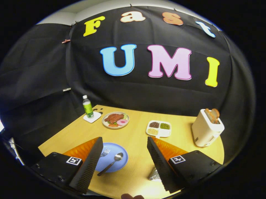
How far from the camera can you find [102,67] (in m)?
0.784

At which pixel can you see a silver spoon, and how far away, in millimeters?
[112,163], 302 millimeters

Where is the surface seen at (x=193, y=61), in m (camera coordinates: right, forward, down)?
(0.492, 0.542, -0.352)

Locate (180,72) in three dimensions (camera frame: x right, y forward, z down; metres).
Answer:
(0.378, 0.621, -0.244)

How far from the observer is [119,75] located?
2.533 ft

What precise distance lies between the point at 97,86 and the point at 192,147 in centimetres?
99.8

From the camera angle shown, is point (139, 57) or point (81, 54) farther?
point (81, 54)

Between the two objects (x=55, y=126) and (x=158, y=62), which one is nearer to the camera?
(x=158, y=62)

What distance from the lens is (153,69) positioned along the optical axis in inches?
26.66

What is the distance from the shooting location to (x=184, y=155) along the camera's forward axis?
0.066 meters

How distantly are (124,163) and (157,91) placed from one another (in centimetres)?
64.1

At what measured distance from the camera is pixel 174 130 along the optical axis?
0.541 metres

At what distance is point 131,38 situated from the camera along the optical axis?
60.0 centimetres

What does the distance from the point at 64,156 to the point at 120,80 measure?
0.785 meters

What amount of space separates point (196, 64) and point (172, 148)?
0.758 m

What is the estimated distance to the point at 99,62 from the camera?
2.516 feet

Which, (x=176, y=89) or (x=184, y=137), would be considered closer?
(x=184, y=137)

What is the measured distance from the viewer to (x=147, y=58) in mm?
650

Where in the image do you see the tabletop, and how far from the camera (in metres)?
(137, 138), 0.485 metres
